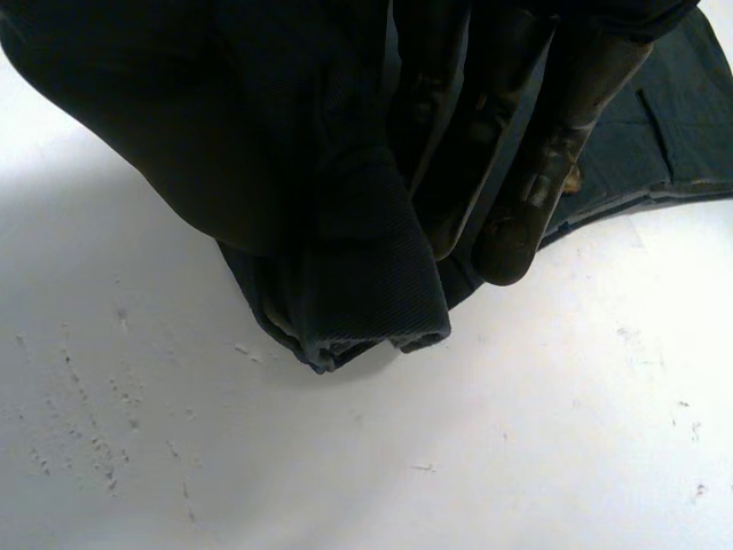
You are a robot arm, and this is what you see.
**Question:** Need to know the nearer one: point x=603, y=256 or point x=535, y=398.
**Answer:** Point x=535, y=398.

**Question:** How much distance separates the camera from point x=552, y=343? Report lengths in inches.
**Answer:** 6.9 in.

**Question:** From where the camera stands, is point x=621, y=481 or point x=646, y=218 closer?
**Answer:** Point x=621, y=481.

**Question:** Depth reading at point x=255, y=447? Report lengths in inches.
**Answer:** 4.6 in.

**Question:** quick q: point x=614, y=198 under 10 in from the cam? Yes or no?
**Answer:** Yes.

